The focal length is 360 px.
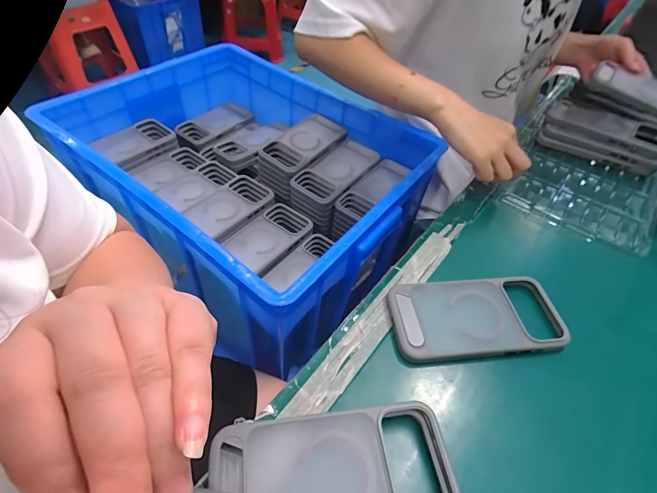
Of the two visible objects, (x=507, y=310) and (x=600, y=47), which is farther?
(x=600, y=47)

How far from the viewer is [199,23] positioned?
211.0cm

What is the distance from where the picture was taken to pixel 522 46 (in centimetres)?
54.3

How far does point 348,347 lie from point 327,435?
0.09 meters

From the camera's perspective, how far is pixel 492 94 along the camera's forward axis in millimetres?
600

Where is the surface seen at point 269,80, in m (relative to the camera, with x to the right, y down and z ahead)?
(-0.123, -0.344, 0.755)

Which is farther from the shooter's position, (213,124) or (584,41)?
(213,124)

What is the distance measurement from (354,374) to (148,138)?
591 millimetres

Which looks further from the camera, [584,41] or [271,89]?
[271,89]

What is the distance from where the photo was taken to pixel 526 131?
0.63m

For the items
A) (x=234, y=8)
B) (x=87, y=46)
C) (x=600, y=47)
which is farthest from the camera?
(x=234, y=8)

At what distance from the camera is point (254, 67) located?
76.6 cm

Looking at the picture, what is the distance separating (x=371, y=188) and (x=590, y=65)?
420 mm

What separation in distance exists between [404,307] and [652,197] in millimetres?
424

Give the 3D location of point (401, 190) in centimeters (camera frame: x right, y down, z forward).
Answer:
(10.5, -8.1, 52.4)

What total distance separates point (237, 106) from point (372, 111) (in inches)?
13.73

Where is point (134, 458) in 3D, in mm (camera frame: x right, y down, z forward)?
(-58, 63, 108)

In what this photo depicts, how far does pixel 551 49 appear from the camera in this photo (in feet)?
2.09

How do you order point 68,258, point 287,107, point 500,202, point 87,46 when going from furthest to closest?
point 87,46, point 287,107, point 500,202, point 68,258

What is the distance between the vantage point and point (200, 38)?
7.142 feet

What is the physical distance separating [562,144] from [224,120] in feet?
2.12

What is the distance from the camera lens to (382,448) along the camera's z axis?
0.853ft

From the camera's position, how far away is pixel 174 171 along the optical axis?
2.163 feet
